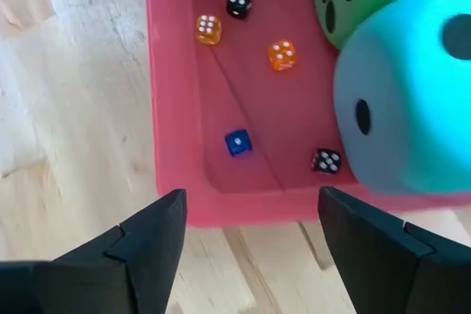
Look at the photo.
Input: Would shifting the small blue die located at [238, 142] to the left, in the camera's view, reduce its clearance from the teal die located at [424, 73]?
Output: no
Input: If the camera fired its flash, would the teal die located at [424, 73] catch less of that light than the small blue die located at [238, 142]?
Output: no
Input: Suppose a fan blew on the small black die located at [327, 160] from the side that faces away from the centre of the picture. Which way would it get pushed, right or left?
Output: left
Input: If you widened the canvas to add room next to the orange die located at [283, 58] on the side away from the teal die located at [424, 73], which edge would you extend, left or right?
Output: left
Input: In this photo, which way should my eyes move to go from the small black die located at [327, 160] to the small blue die located at [238, 142], left or right?
Output: left
